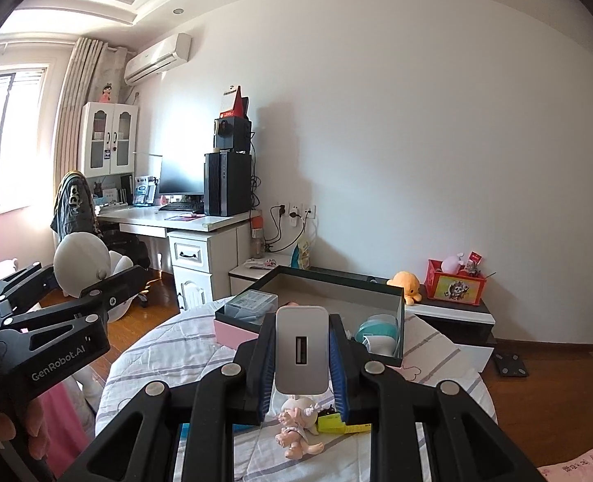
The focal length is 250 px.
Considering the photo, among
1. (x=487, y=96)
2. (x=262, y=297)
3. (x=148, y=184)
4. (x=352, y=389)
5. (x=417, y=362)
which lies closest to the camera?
(x=352, y=389)

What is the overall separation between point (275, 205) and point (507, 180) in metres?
1.478

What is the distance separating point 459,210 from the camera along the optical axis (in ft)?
4.038

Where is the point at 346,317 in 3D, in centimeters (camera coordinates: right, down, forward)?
(9.4, 14.5, 45.9)

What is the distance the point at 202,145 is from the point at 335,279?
1.458 m

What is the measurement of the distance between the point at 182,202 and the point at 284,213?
824 mm

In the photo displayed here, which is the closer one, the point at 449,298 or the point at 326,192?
the point at 449,298

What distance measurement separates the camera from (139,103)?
191.3 centimetres

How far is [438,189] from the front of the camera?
4.115 feet

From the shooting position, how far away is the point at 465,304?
1106 mm

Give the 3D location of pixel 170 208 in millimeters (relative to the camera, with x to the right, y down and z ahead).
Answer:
(-915, -248, 1668)

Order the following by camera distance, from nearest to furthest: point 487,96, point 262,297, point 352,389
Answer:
point 352,389, point 262,297, point 487,96

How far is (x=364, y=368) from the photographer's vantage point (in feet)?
0.224

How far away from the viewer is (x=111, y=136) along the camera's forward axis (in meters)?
1.725

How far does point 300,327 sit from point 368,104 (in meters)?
1.522

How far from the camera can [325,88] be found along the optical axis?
135.5cm

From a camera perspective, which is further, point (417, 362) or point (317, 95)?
point (317, 95)

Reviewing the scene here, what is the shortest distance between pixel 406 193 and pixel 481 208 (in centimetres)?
48.5

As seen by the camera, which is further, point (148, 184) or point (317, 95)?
point (148, 184)

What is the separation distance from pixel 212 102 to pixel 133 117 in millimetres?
1029

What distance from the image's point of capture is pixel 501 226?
114.2cm

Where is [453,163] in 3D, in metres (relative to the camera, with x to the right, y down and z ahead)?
(0.885, -0.456, 1.194)

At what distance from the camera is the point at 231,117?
129.8cm
